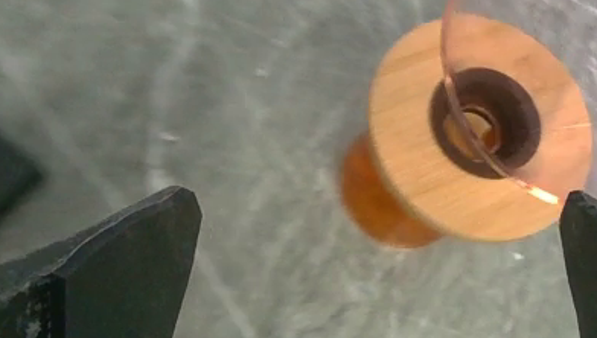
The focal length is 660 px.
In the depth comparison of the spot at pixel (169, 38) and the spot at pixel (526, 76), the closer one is the spot at pixel (526, 76).
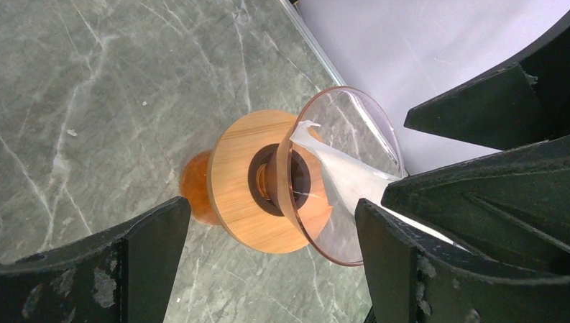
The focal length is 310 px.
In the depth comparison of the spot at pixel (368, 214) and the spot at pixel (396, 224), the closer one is the spot at pixel (396, 224).
